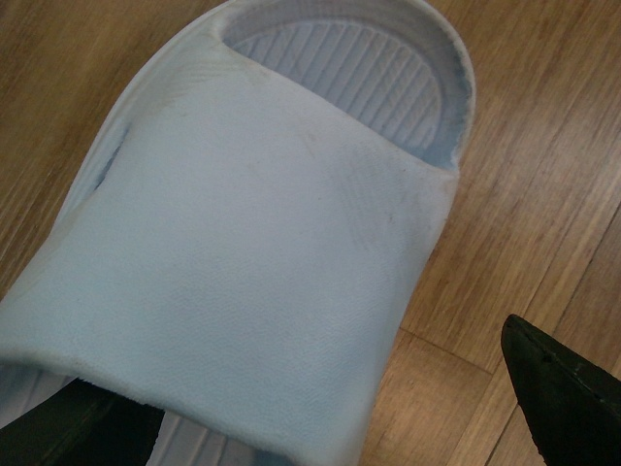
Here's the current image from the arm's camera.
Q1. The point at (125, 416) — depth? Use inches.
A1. 2.9 inches

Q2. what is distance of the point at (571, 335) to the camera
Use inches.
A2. 6.0 inches

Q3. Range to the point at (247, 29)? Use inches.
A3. 4.3 inches

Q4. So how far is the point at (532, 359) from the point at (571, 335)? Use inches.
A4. 3.4 inches

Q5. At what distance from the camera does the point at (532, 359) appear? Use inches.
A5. 3.4 inches

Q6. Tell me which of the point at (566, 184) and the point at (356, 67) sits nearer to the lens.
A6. the point at (356, 67)

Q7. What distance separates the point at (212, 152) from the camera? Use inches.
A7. 3.1 inches

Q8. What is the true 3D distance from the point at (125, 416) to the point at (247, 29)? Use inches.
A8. 4.0 inches

